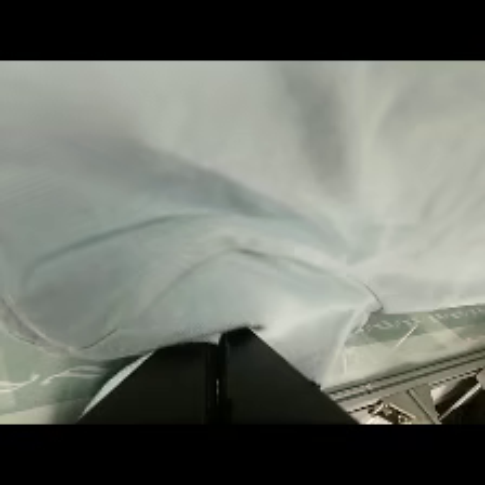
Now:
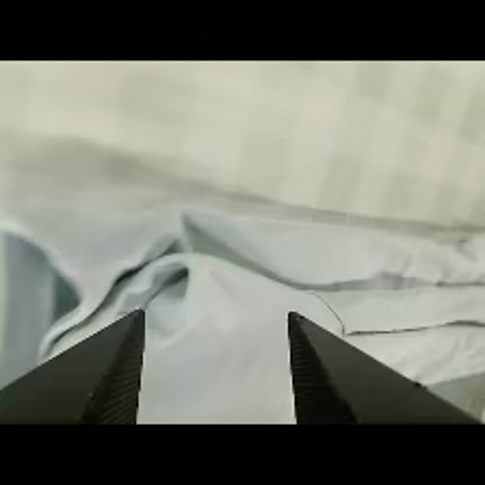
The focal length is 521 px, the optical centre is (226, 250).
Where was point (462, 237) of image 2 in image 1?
out of view
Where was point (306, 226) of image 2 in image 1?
out of view
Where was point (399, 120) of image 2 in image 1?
out of view
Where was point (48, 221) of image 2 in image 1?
out of view
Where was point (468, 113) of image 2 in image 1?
out of view
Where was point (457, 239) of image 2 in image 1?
out of view
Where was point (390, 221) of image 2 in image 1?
out of view
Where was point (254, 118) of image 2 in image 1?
out of view
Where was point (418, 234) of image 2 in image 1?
out of view
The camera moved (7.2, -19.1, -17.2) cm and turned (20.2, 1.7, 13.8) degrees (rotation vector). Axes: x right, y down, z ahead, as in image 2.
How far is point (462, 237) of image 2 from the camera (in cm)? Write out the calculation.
In image 1: out of view, so can't triangulate
Estimated depth ≈ 50.4 cm
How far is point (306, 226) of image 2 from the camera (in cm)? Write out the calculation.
In image 1: out of view, so can't triangulate
Estimated depth ≈ 35.4 cm
